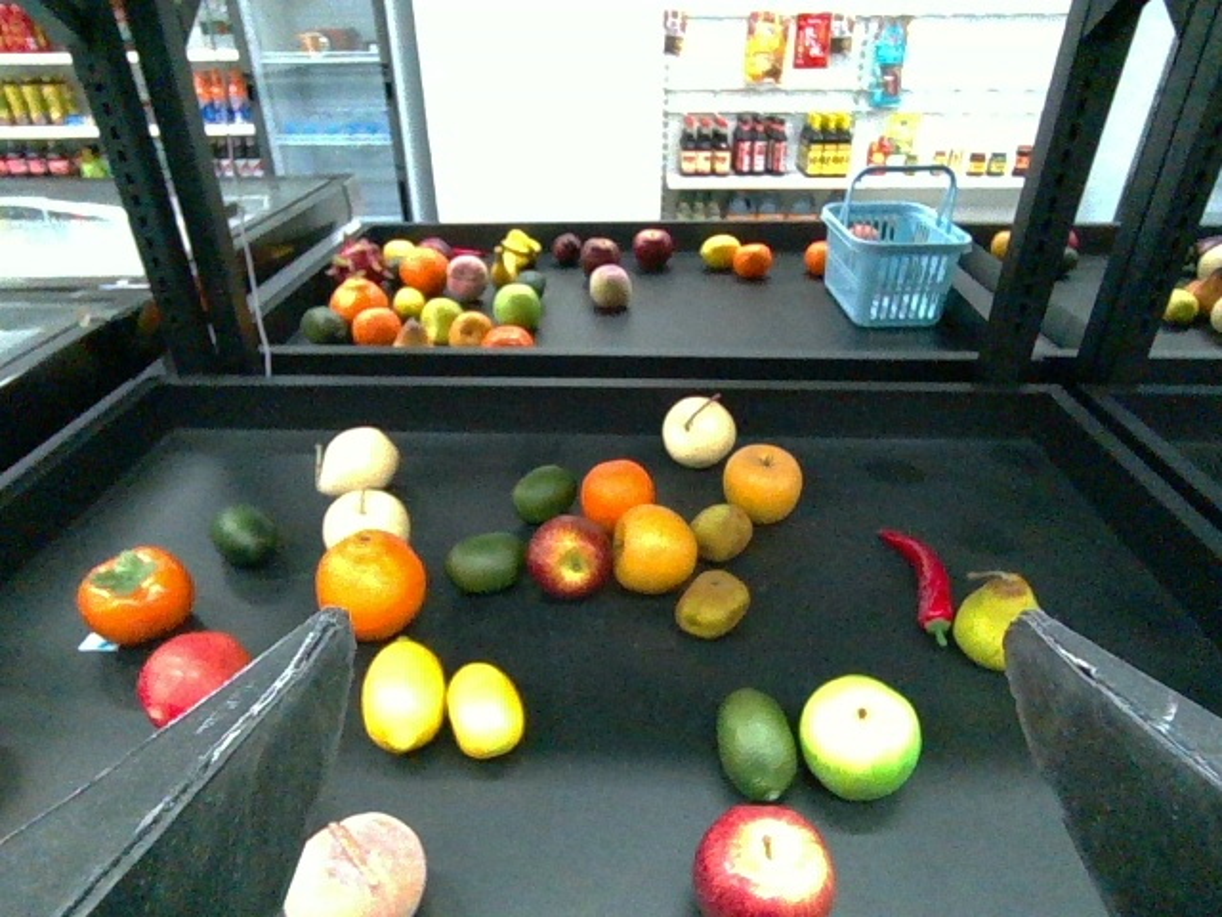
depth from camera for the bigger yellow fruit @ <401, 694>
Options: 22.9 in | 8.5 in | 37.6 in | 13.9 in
22.9 in

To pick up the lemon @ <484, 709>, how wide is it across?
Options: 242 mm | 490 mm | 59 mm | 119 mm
59 mm

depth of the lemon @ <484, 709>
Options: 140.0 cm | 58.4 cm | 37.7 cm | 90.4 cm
58.4 cm

